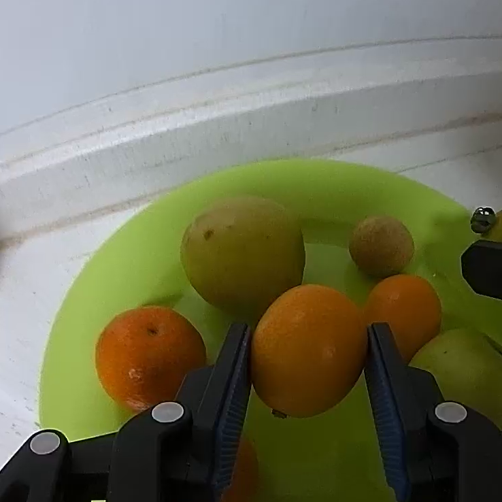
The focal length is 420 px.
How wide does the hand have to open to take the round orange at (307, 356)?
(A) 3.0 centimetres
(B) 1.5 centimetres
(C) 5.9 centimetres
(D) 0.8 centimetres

(A)

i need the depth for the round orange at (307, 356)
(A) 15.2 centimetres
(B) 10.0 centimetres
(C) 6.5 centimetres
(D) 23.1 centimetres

(B)

